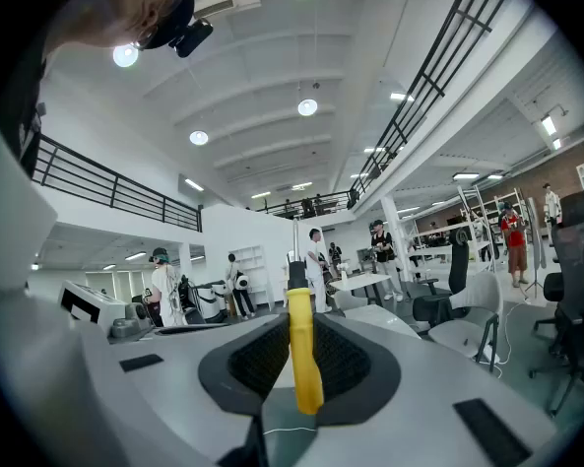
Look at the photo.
Looking at the point at (350, 126) and the point at (329, 131), the one further back is the point at (329, 131).
Seen from the camera, of the point at (370, 278) and the point at (242, 212) the further one is the point at (242, 212).
Between the point at (272, 266) and the point at (421, 167), the object deeper in the scene is the point at (272, 266).
The point at (195, 243) lies at a distance from the point at (370, 278) of about 16.6 feet.
Measured in 3D, the distance from the point at (421, 167) to the point at (272, 266) is 14.9 feet.
From the lens, the point at (195, 243) is about 14.7 feet away.
Going straight from the point at (242, 212) to the point at (329, 131) covers 18.2 feet.
